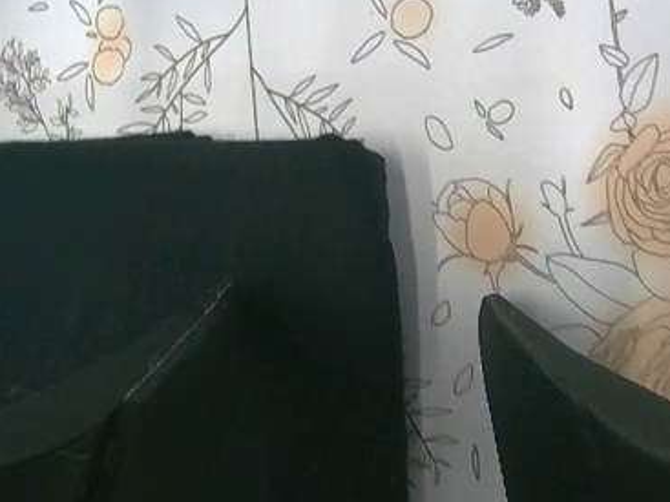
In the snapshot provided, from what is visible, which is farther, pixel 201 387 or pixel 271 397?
pixel 271 397

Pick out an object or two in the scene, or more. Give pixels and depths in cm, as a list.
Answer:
- shirt (66,269): 17.1 cm

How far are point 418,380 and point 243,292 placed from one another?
44mm

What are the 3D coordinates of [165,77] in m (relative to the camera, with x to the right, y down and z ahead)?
(-0.041, -0.042, 0.172)

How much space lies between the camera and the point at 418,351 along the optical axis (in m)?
0.161

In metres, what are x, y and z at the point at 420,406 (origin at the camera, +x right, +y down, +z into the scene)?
(0.019, 0.035, 0.163)

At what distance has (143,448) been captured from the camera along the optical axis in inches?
3.45

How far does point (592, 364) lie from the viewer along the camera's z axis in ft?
0.335

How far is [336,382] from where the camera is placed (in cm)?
15.4

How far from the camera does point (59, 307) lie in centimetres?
17.2

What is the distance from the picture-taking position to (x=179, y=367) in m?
0.103

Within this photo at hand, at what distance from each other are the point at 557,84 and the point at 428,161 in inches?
1.23

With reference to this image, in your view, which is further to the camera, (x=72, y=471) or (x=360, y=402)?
(x=360, y=402)

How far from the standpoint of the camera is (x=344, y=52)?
0.157m

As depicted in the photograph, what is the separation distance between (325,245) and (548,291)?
0.048m

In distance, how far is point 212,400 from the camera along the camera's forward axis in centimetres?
12.6

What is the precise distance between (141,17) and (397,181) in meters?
0.075

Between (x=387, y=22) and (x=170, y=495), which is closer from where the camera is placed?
(x=170, y=495)
